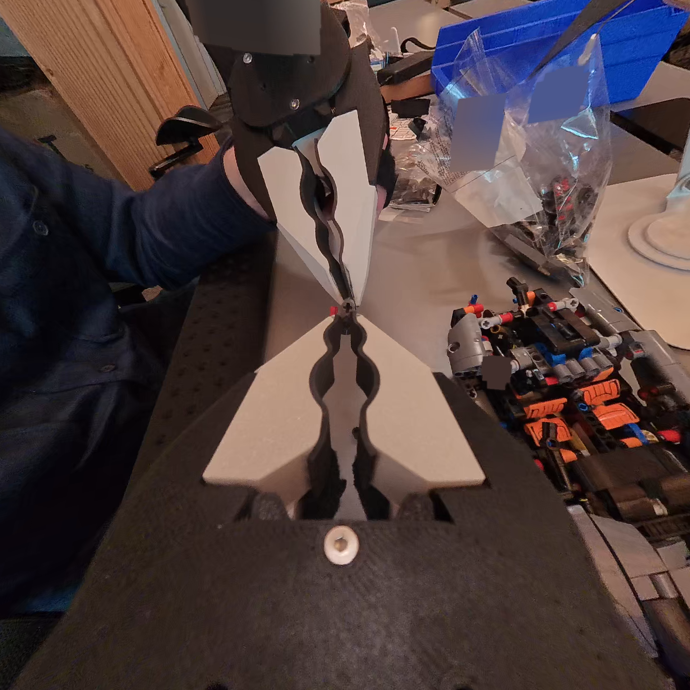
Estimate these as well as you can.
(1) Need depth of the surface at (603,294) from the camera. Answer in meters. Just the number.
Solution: 0.264
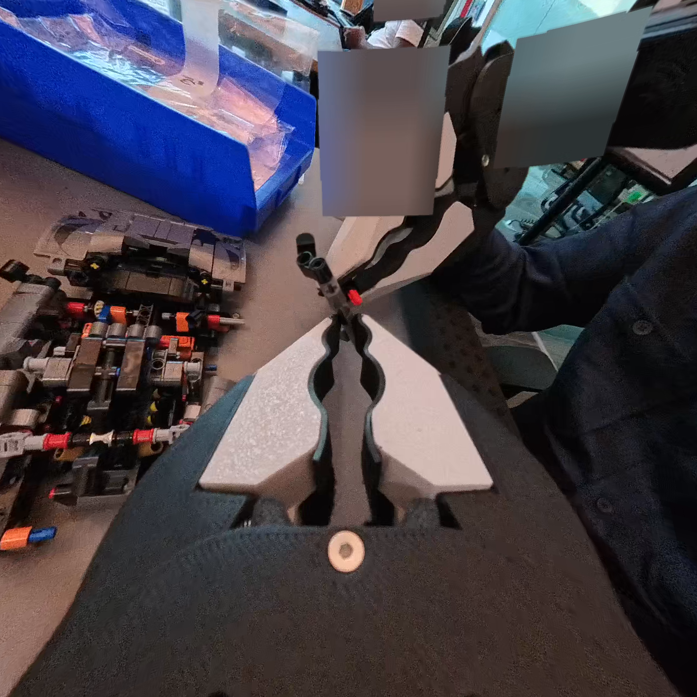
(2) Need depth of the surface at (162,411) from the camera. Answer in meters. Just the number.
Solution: 0.166
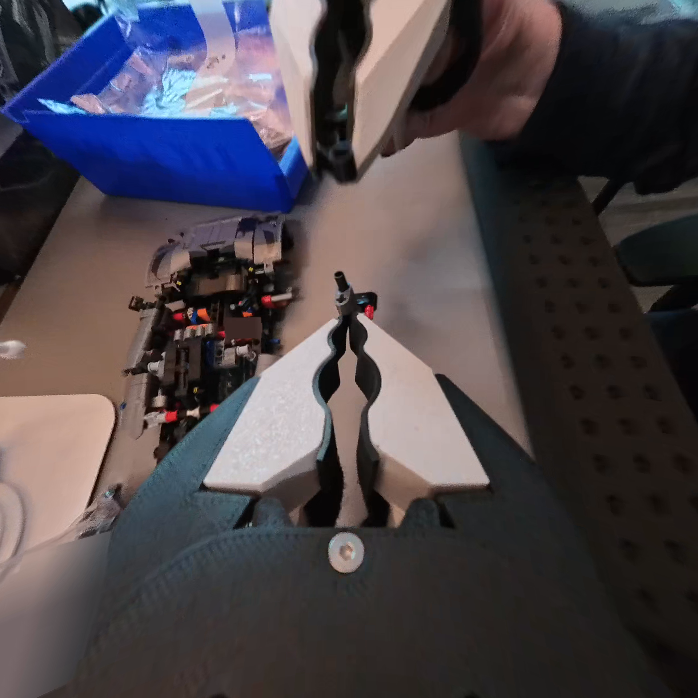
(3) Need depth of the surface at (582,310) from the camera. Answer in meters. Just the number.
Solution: 0.217
